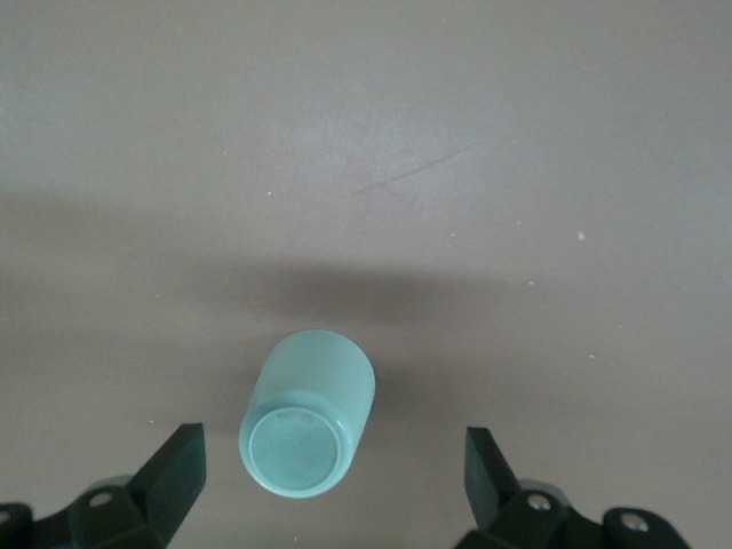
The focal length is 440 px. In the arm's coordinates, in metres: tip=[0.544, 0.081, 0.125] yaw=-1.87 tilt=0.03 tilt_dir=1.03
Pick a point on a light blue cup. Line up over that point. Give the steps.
Light blue cup: pixel (305, 416)
Where the gripper would land: (353, 358)
Error right in the picture ~ -0.020 m
Error up in the picture ~ -0.010 m
Picture right, in the arm's axes = (cos(yaw), sin(yaw)) = (cos(-1.87), sin(-1.87)) = (-0.295, -0.956)
Picture up, in the arm's axes = (-sin(yaw), cos(yaw)) = (0.956, -0.295)
Move = error right * picture right + error up * picture up = -0.020 * (-0.295, -0.956) + (-0.010) * (0.956, -0.295) = (-0.004, 0.022) m
Target = tip + move = (0.544, 0.081) + (-0.004, 0.022) = (0.540, 0.103) m
Distance to move = sqrt((-0.004)**2 + 0.022**2) = 0.022 m
Lined up to begin with (within 0.02 m)? 0.022 >= 0.02, so no
